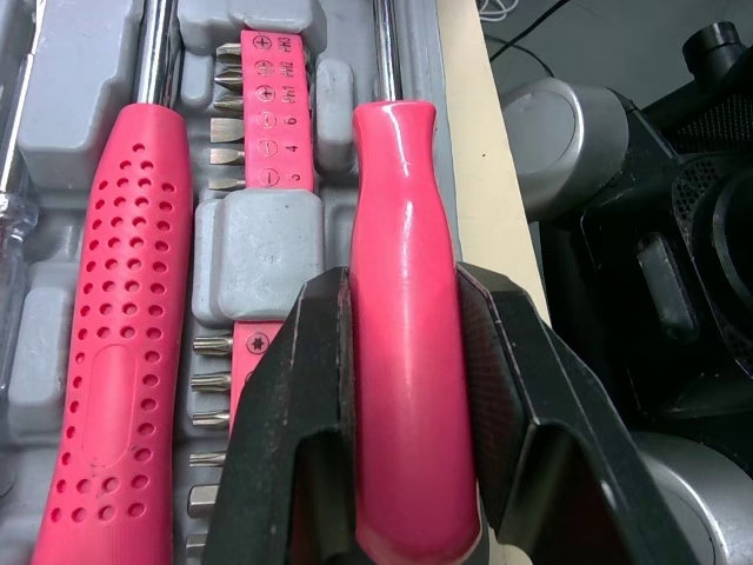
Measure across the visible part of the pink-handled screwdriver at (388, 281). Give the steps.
Physical size ≈ 2.0 cm
Edge pixels: (351, 283), (455, 280)
Size in the image = sqrt((455 - 351)^2 + (283 - 280)^2) = 104 px
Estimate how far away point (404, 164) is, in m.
0.097
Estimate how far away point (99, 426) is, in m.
0.085
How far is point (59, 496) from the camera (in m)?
0.081
